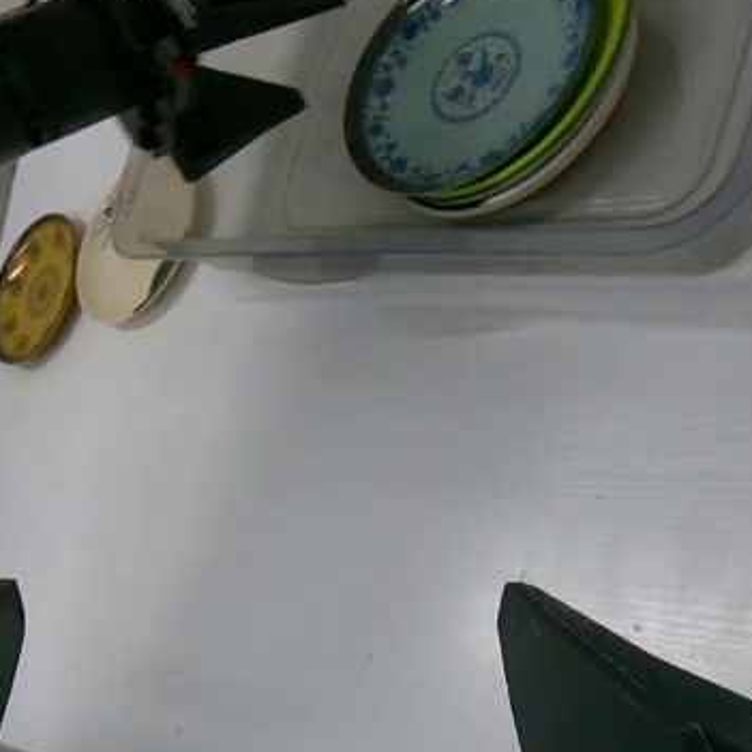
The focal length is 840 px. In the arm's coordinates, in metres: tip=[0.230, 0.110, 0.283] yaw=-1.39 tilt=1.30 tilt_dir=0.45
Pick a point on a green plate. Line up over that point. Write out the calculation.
Green plate: at (553, 140)
Spot straight below the gripper: (737, 696)
Gap right in the image ≈ -0.028 m
Gap up in the image ≈ 0.259 m
Image right, in the arm's axes = (cos(yaw), sin(yaw)) = (cos(-1.39), sin(-1.39)) = (0.180, -0.984)
Image up, in the arm's axes = (-sin(yaw), cos(yaw)) = (0.984, 0.180)
Move = gap right × image right + gap up × image up = -0.028 × (0.180, -0.984) + 0.259 × (0.984, 0.180) = (0.250, 0.074) m
Target = tip + move = (0.230, 0.110) + (0.250, 0.074) = (0.480, 0.184) m
Length of the move = √(0.250² + 0.074²) = 0.261 m
Lined up before moving (within 0.02 m)? 0.261 ≥ 0.02, so no
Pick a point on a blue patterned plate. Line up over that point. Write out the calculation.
Blue patterned plate: at (472, 65)
Spot straight below the gripper: (737, 696)
Gap right in the image ≈ -0.067 m
Gap up in the image ≈ 0.333 m
Image right, in the arm's axes = (cos(yaw), sin(yaw)) = (cos(-1.39), sin(-1.39)) = (0.180, -0.984)
Image up, in the arm's axes = (-sin(yaw), cos(yaw)) = (0.984, 0.180)
Move = gap right × image right + gap up × image up = -0.067 × (0.180, -0.984) + 0.333 × (0.984, 0.180) = (0.316, 0.126) m
Target = tip + move = (0.230, 0.110) + (0.316, 0.126) = (0.546, 0.236) m
Length of the move = √(0.316² + 0.126²) = 0.340 m
Lined up before moving (within 0.02 m)? 0.340 ≥ 0.02, so no
